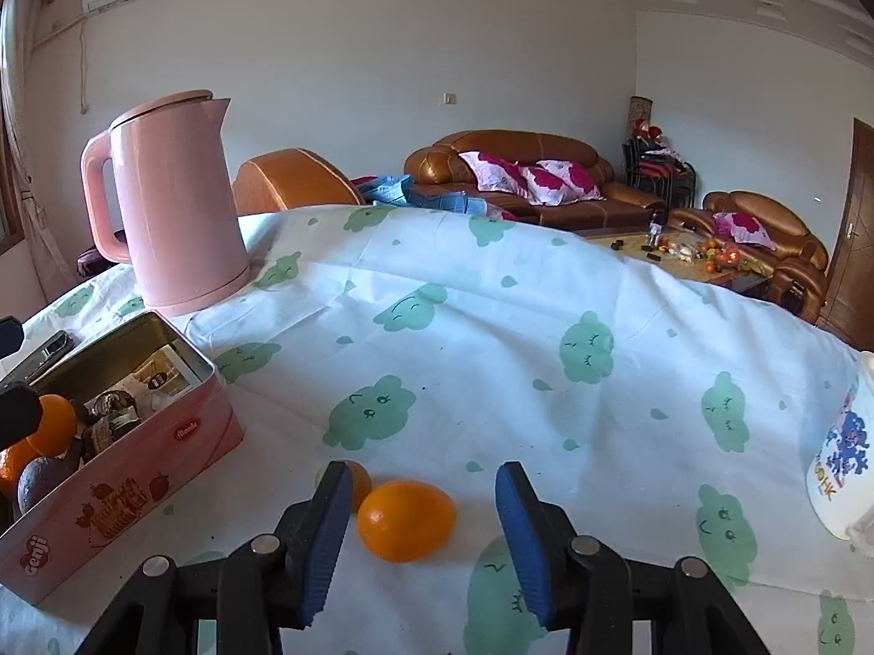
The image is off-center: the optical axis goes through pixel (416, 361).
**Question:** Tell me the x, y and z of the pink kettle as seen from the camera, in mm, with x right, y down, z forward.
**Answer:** -234, -118, 317

